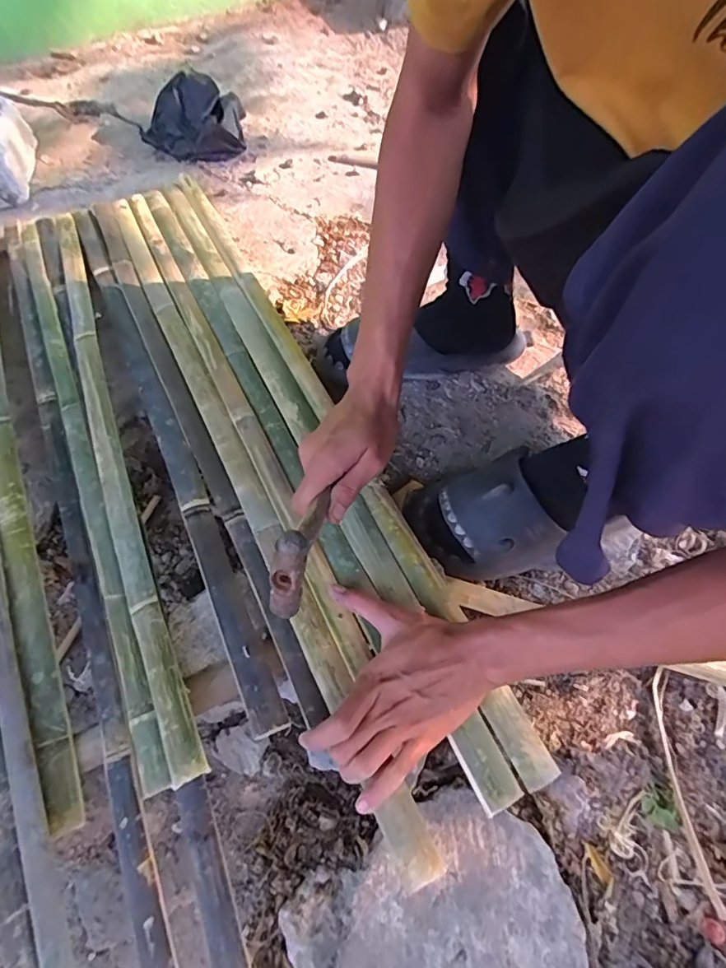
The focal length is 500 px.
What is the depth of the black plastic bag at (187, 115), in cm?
93.3
